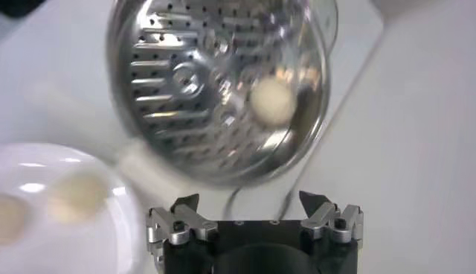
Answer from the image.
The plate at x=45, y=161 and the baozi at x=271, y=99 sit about 37 centimeters from each other.
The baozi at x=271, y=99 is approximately 6 centimeters in width.
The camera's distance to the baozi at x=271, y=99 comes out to 36 centimeters.
